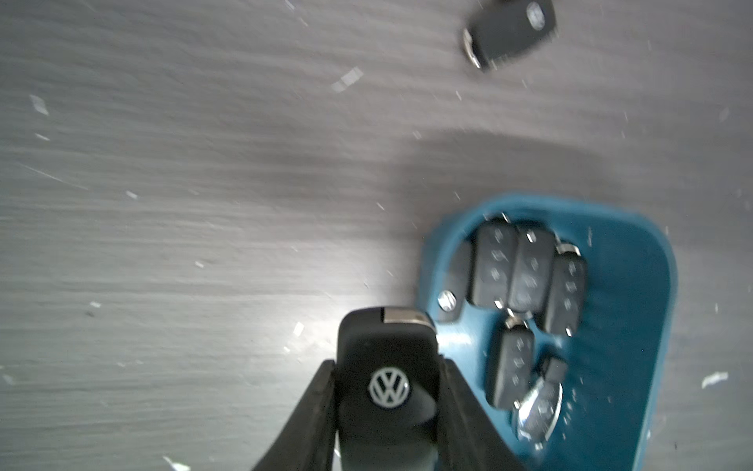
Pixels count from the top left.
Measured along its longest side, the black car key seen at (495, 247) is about 5.9 centimetres.
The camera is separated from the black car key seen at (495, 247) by 18.6 centimetres.
